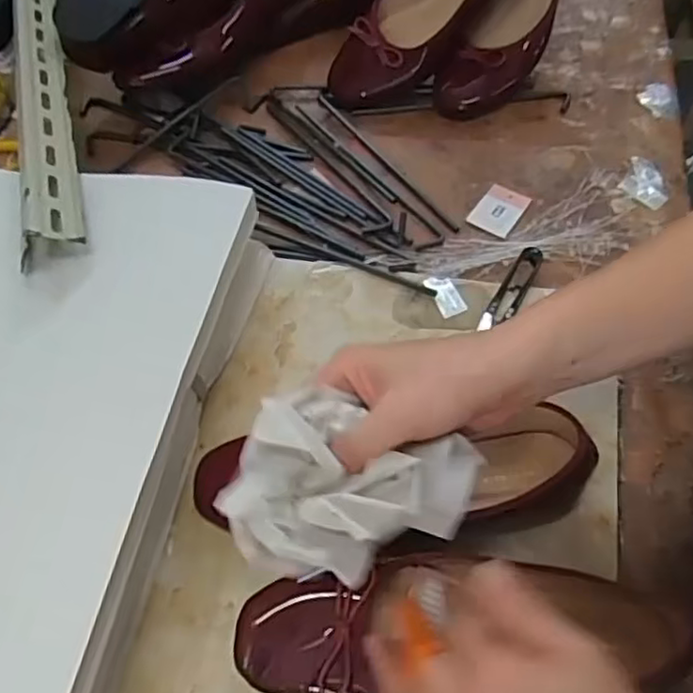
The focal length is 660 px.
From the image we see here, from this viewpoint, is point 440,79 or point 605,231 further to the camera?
point 440,79

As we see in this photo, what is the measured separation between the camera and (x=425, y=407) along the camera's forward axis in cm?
31.0

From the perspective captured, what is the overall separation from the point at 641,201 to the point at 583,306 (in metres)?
0.271

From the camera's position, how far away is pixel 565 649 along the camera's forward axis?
0.273 meters

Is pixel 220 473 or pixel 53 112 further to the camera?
pixel 53 112

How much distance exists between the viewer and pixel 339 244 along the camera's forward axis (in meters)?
0.548

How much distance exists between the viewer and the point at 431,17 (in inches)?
24.95

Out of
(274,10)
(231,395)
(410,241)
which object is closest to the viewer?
(231,395)

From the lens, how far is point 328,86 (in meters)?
0.677

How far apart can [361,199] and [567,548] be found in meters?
0.330

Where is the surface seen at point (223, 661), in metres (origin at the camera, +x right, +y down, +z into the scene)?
(-0.070, 0.182, 0.401)

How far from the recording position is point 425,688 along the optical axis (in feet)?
1.005

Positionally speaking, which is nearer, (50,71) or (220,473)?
(220,473)

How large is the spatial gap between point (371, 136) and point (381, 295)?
0.639 feet

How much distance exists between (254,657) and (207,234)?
10.84 inches

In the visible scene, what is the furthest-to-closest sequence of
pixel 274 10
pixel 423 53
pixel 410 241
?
pixel 274 10
pixel 423 53
pixel 410 241

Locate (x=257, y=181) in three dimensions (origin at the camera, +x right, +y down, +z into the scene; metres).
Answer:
(-0.078, -0.151, 0.599)

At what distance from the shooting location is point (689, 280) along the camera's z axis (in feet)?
1.094

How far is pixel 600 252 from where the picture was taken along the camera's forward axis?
51.4 cm

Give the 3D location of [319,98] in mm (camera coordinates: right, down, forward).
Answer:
(-25, -251, 654)

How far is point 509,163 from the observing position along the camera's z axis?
584 mm

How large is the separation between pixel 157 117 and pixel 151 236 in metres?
0.260

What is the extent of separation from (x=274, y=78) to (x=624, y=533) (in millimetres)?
552
